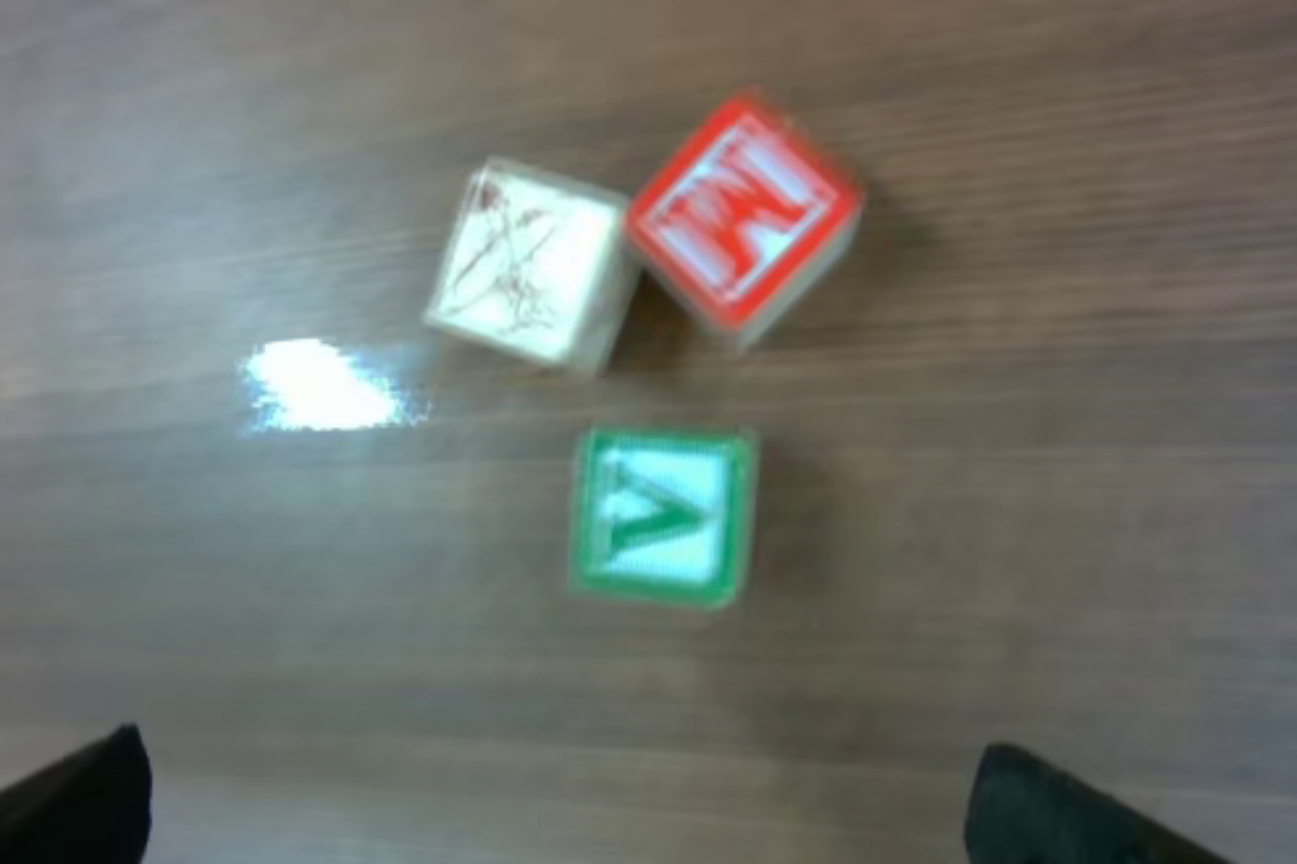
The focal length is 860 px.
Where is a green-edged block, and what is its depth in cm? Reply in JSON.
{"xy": [662, 502], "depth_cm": 15.2}
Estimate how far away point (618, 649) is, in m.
0.18
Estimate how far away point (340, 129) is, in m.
0.20
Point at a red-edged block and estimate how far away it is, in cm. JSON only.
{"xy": [744, 214], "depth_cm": 14.6}
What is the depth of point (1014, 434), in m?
0.16
